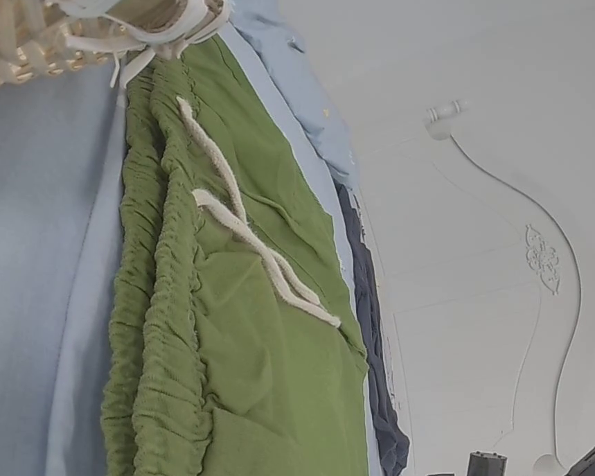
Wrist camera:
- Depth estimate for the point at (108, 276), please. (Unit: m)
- 0.12 metres
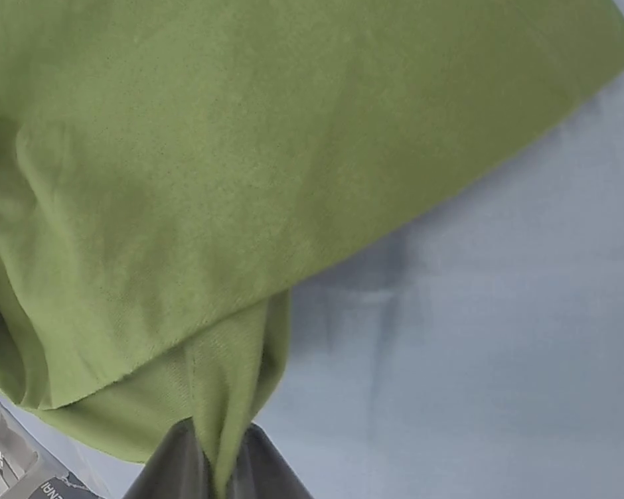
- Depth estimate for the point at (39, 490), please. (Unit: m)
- 0.20 metres
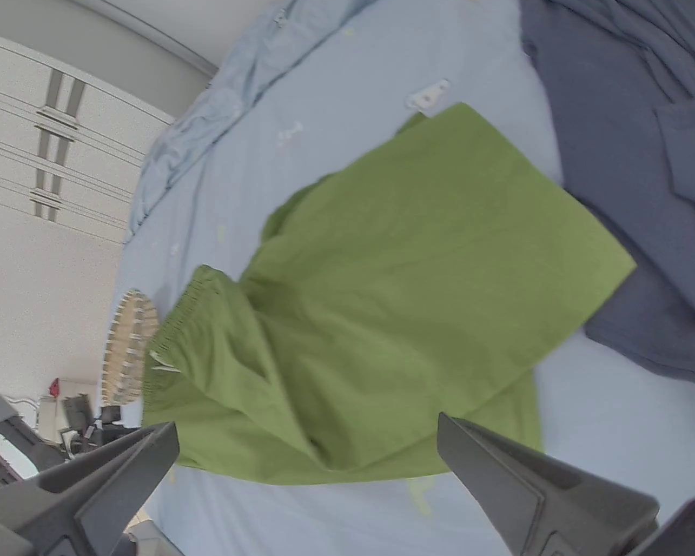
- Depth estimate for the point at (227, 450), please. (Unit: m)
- 0.24 metres
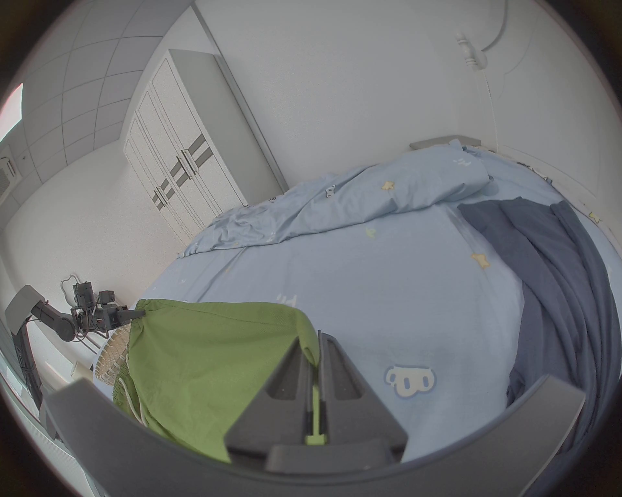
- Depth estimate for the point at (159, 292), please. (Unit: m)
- 0.65 metres
